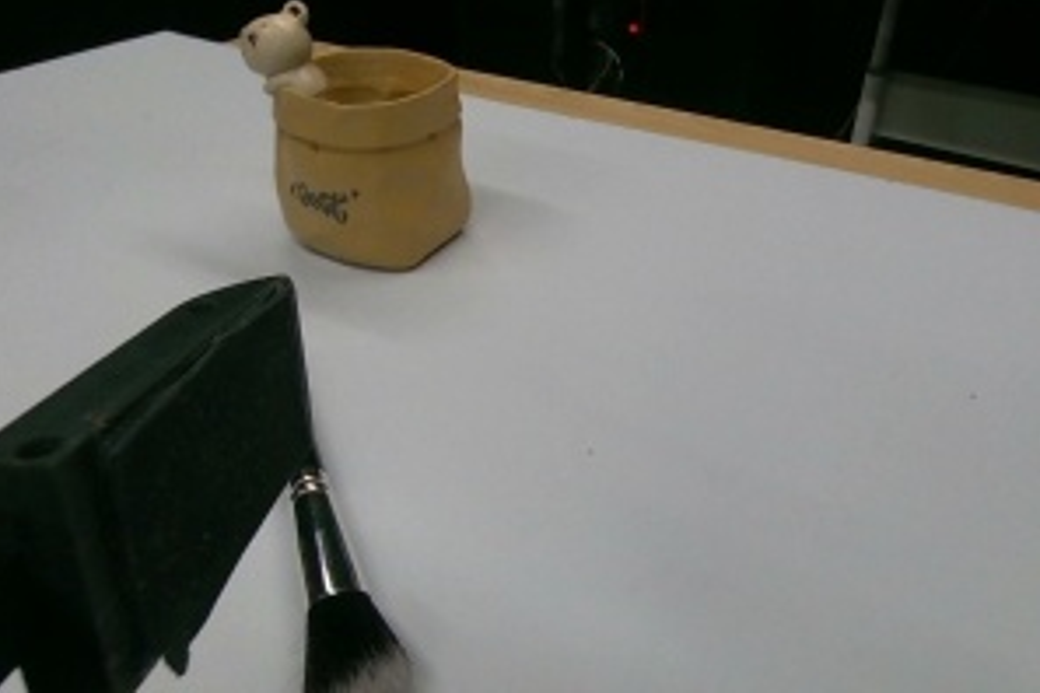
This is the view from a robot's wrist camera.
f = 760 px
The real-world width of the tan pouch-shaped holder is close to 76 mm.
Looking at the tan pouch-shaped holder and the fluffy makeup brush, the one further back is the tan pouch-shaped holder.
